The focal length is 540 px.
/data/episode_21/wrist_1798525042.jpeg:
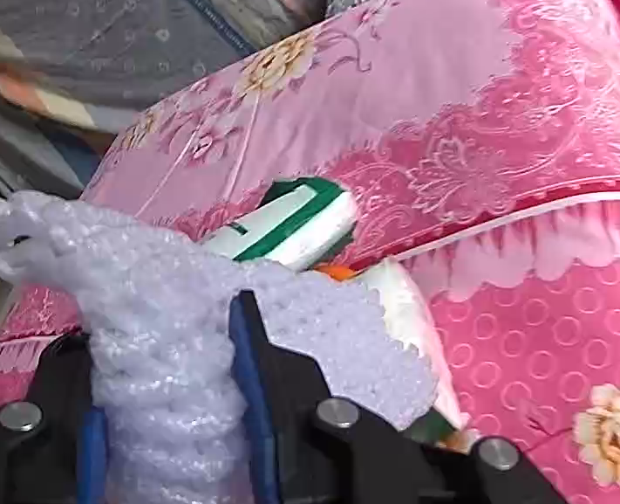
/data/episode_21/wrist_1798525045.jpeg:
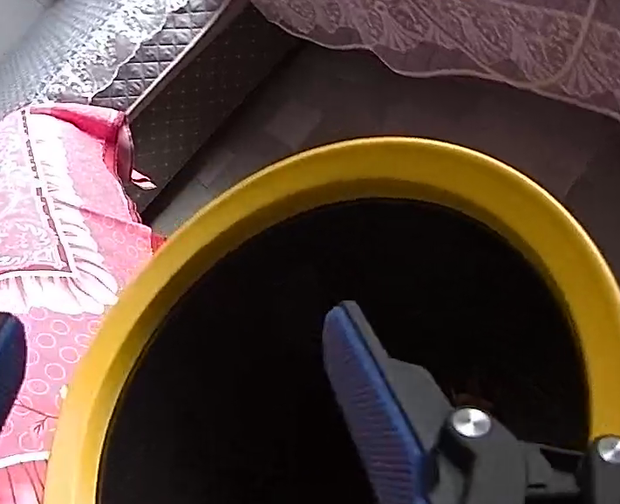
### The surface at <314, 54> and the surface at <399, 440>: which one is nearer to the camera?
The surface at <399, 440>

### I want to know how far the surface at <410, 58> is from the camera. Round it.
0.79 m

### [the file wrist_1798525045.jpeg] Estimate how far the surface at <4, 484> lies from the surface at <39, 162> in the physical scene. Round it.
0.44 m

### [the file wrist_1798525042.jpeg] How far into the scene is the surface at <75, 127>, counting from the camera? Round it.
1.86 m

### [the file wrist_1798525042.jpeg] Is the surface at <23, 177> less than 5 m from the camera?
Yes

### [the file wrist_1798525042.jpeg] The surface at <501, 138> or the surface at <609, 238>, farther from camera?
The surface at <501, 138>

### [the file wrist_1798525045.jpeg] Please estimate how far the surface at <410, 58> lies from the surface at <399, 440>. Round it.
0.79 m

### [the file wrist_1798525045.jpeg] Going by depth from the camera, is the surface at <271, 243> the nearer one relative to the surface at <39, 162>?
Yes

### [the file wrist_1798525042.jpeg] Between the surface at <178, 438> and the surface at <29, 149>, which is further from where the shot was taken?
The surface at <29, 149>

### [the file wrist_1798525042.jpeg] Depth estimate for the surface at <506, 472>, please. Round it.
0.08 m

